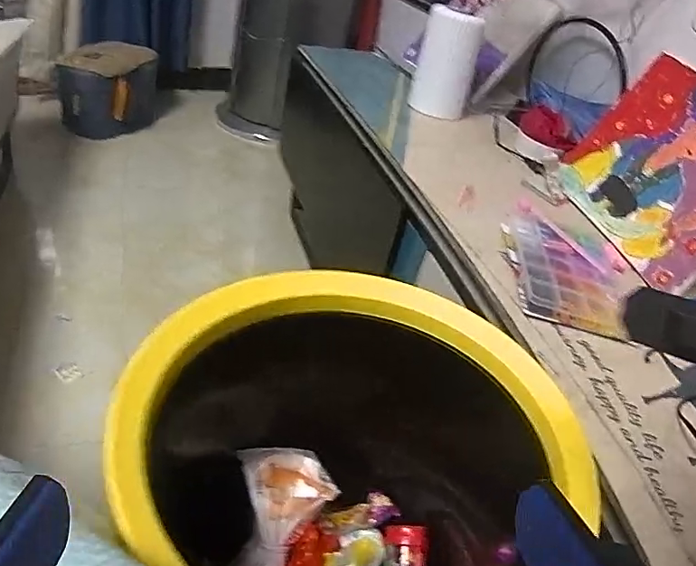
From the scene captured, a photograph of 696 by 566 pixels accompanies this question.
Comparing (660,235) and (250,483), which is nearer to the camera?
(250,483)

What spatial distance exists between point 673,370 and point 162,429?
520mm

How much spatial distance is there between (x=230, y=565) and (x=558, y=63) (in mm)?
983

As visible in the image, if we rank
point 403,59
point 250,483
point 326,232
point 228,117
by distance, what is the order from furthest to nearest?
point 228,117
point 403,59
point 326,232
point 250,483

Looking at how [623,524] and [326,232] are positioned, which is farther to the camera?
[326,232]

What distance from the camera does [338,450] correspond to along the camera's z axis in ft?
1.437

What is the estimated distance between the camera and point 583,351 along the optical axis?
1.689ft

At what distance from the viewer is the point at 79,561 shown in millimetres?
150

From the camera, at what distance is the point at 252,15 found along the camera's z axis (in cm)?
157.1

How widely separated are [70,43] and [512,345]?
188.4 centimetres

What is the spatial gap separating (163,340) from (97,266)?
36.56 inches

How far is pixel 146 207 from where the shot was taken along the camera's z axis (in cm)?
132.6

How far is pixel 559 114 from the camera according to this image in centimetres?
89.4

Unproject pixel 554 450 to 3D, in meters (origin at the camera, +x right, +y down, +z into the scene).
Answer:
(0.127, 0.099, 0.311)

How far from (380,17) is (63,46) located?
109.4cm

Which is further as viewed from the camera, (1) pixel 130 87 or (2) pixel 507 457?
(1) pixel 130 87

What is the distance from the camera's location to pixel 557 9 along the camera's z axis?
3.060 ft

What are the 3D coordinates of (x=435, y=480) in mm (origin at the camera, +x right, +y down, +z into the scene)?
(73, 157, 424)

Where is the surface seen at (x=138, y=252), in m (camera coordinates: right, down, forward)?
(-0.466, -0.073, 1.183)

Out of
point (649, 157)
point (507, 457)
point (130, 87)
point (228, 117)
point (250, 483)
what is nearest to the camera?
point (507, 457)

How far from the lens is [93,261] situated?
1129 millimetres

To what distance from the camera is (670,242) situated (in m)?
0.644

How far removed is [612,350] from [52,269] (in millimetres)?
1067
